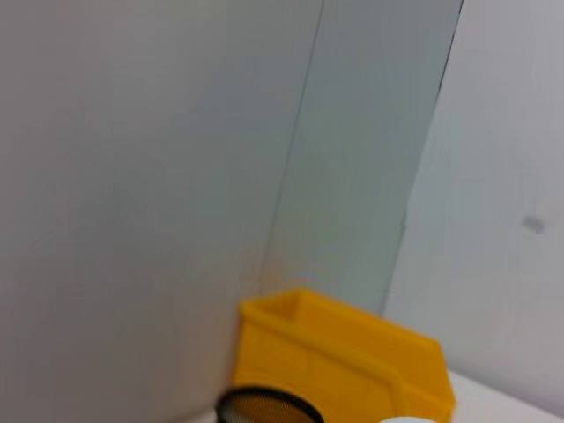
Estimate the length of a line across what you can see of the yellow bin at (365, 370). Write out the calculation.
Real size ≈ 24.2 cm
Edges: (242, 326), (452, 409)
Size in pixels = sqrt((452 - 242)^2 + (409 - 326)^2) = 226 px
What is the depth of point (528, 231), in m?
0.836
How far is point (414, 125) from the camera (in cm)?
84.9
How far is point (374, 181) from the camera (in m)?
0.782
